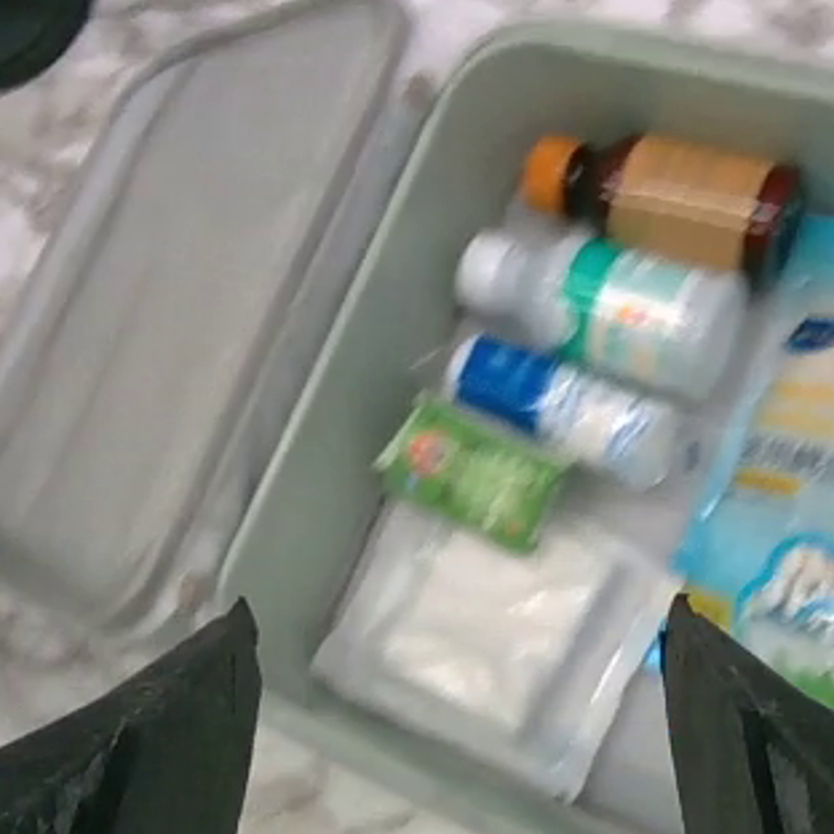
The white bottle at (645,319) is approximately 41mm in width.
The estimate for the length of the brown bottle at (688,201) is 100mm.
Measured across, the brown bottle at (688,201) comes to 40mm.
The longest visible dimension of the white bottle at (645,319) is 102mm.
The camera sees the brown bottle at (688,201) at a depth of 359mm.
From the viewpoint of this photo, the white bottle at (645,319) is 351mm away.
